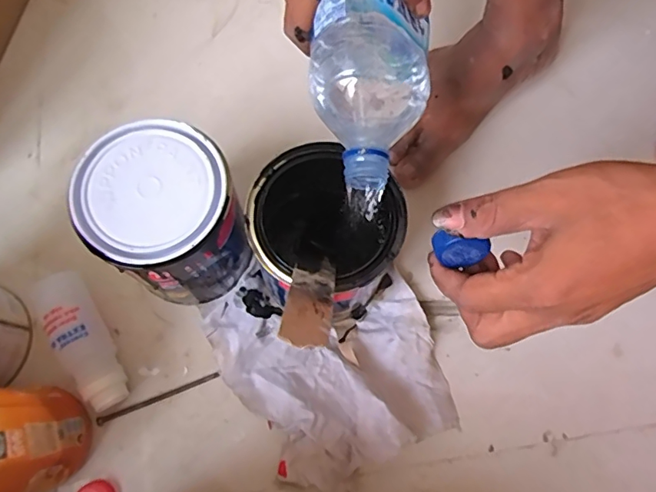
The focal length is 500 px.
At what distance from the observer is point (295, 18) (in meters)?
0.33

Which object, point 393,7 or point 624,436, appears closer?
point 393,7

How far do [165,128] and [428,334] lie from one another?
26.8cm

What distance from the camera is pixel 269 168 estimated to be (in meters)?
0.35

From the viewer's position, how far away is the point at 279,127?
502mm

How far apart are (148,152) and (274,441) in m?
0.25

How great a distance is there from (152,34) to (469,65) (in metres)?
0.33

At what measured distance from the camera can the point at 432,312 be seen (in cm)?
45.0

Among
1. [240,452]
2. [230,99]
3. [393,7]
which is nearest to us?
[393,7]

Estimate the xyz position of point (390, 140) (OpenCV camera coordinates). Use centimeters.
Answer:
(4.3, -7.3, 34.4)

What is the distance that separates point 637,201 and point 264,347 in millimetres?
303

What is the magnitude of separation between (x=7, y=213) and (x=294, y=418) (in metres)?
0.33

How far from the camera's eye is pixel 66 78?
0.51m

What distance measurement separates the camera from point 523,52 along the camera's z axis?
1.458ft

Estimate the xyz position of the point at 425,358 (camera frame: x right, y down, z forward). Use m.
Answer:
(0.083, 0.097, 0.429)

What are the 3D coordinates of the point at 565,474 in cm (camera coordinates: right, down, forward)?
(19.7, 19.0, 41.5)

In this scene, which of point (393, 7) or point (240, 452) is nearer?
point (393, 7)

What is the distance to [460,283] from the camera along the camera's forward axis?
27.9 centimetres

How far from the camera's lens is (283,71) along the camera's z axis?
0.52 metres

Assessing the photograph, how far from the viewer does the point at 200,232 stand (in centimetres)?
33.1

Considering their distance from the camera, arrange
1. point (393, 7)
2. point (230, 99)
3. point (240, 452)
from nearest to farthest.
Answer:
point (393, 7) → point (240, 452) → point (230, 99)

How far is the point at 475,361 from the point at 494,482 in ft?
0.32
